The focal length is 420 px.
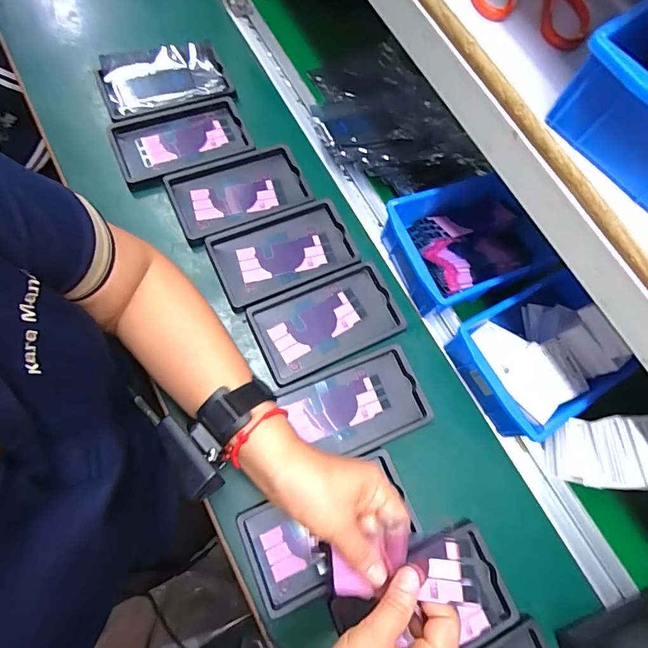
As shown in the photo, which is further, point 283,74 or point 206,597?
point 206,597

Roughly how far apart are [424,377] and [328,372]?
0.359ft

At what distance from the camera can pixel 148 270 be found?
0.36 m

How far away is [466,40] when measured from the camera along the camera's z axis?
33.2 cm

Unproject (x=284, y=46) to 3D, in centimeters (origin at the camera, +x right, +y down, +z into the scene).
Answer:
(-5.7, -40.7, 61.3)

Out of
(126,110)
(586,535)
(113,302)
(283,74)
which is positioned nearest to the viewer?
(113,302)

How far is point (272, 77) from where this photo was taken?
1.921ft

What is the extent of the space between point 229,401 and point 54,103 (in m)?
0.48

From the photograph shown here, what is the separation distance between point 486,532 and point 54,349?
16.84 inches

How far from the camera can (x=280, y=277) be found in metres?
0.47

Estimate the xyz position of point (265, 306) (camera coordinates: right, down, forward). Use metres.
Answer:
(-0.063, -0.019, 0.455)

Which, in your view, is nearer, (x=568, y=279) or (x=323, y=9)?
(x=568, y=279)

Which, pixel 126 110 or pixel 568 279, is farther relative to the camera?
pixel 126 110

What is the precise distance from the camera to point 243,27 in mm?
604

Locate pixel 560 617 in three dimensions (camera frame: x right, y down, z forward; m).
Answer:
(0.229, 0.285, 0.405)

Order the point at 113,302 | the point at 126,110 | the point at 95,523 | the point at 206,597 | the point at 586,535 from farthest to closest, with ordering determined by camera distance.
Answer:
the point at 206,597 → the point at 126,110 → the point at 586,535 → the point at 113,302 → the point at 95,523

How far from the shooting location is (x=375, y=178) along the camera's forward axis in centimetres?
52.1

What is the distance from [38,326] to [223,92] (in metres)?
0.42

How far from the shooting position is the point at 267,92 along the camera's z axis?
58.1 centimetres

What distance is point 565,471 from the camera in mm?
422

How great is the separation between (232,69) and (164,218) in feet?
0.77

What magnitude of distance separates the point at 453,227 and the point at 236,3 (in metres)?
0.45

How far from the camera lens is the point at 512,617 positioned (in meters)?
0.39
